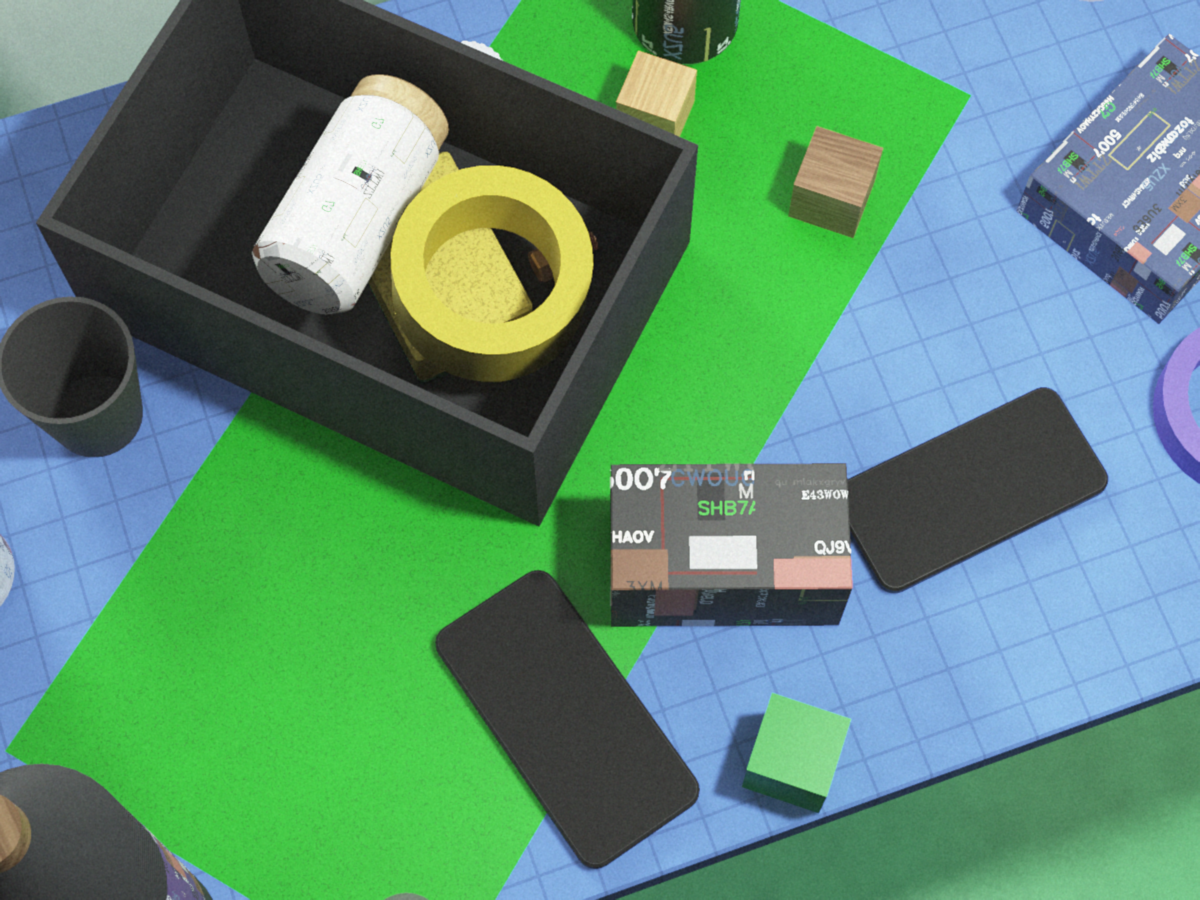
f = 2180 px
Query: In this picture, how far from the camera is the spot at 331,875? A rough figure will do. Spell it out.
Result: One hundred seventeen centimetres.
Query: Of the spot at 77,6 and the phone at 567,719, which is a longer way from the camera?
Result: The spot at 77,6.
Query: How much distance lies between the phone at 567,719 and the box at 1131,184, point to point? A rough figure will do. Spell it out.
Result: Forty-five centimetres.
